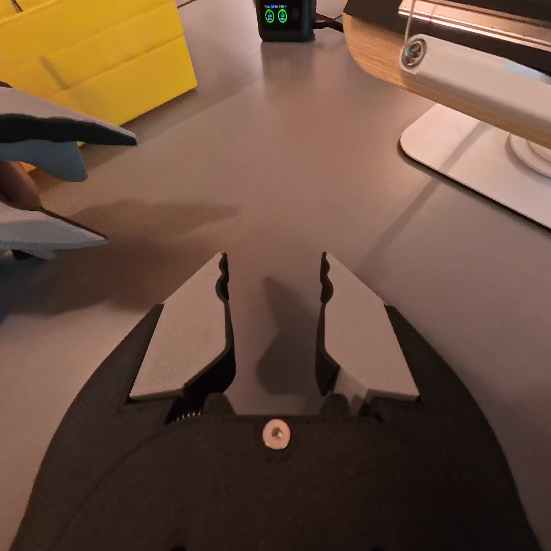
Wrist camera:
1. Figure out whether the spot at (244, 465) or the yellow bin at (98, 60) is nearer the camera. Tell me briefly.
Closer: the spot at (244, 465)
2. Figure out whether the spot at (403, 165) or the spot at (159, 80) is nearer the camera. Tell me briefly.
Closer: the spot at (403, 165)
3. Figure out whether the spot at (139, 219) or the spot at (450, 73) is nearer the camera. Tell me briefly.
Closer: the spot at (450, 73)
4. Work out how far the spot at (154, 190) is from the camera's viewpoint. Roughly is fine. Tell me briefly.
Around 235 millimeters.
5. Report the depth value at the spot at (379, 186). Roughly is fine. Tell me briefly.
About 206 millimeters from the camera.
